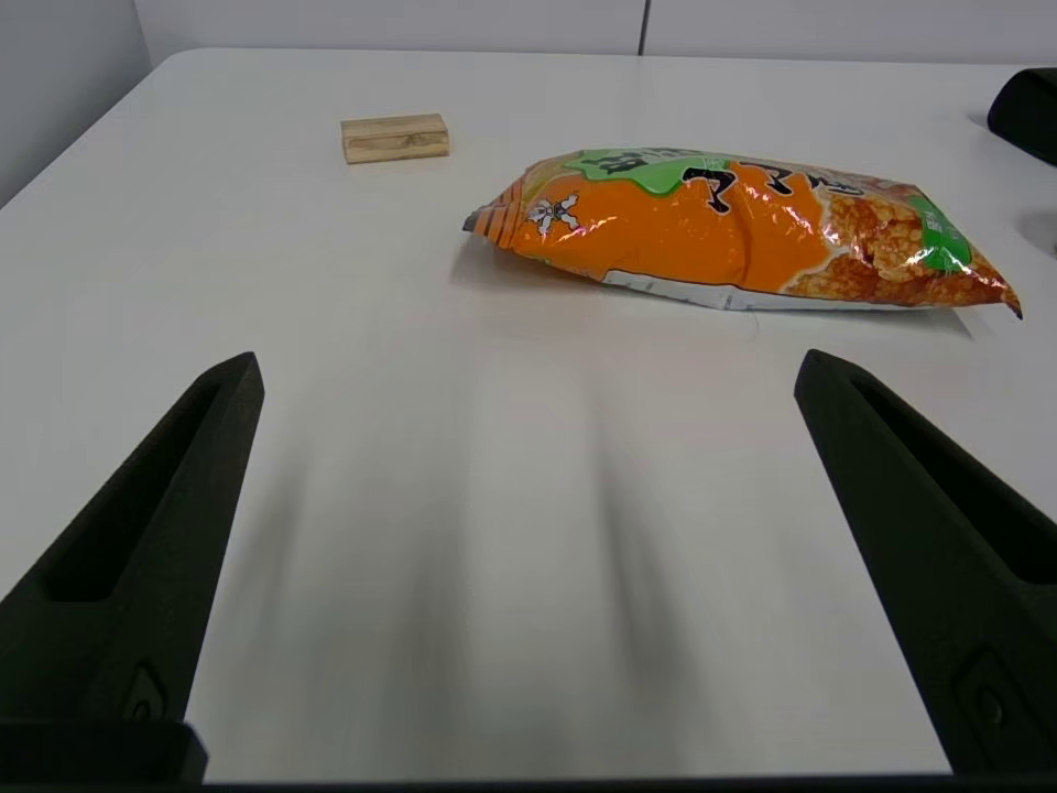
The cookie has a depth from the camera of 11.2 inches.
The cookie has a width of 2.5 inches.
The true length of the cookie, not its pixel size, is 8.0 inches.
